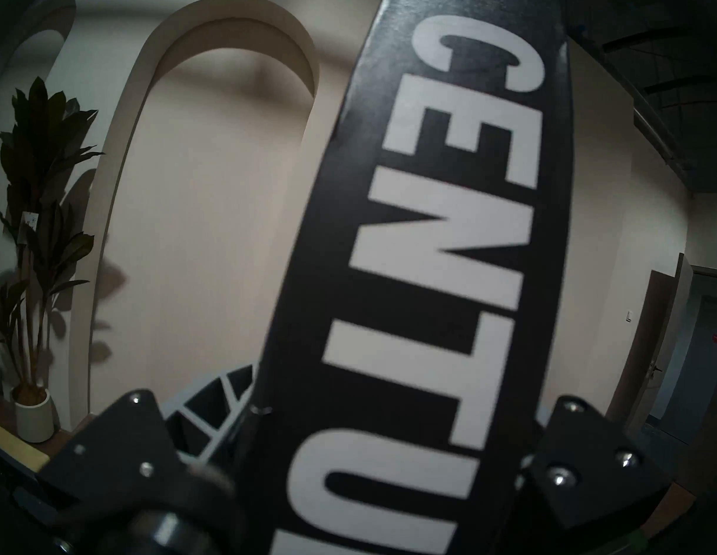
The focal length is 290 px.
Prompt: From where this photo was taken, how far away is the point at 114,238?
Response: Along the camera's viewing axis, the point at 114,238 is 1.20 m out.

Prompt: Compute the depth of the point at 273,269 in camera coordinates.
Response: Measured from the camera, the point at 273,269 is 1.21 m away.

Prompt: How much distance separates the camera from the point at 157,205?
Response: Seen from the camera, the point at 157,205 lies at a depth of 1.23 m.

Prompt: Please report the distance between the lens and the point at 89,363.
Response: Measured from the camera, the point at 89,363 is 1.23 m away.

Prompt: What is the Euclidean distance between the point at 114,238 and the point at 257,268?
Response: The 3D distance between the point at 114,238 and the point at 257,268 comes to 0.70 m.

Prompt: So how far away from us is the point at 255,283 in this picture?
Response: The point at 255,283 is at a depth of 1.38 m.

Prompt: Depth to the point at 257,81, please.
Response: Relative to the camera, the point at 257,81 sits at a depth of 1.25 m.

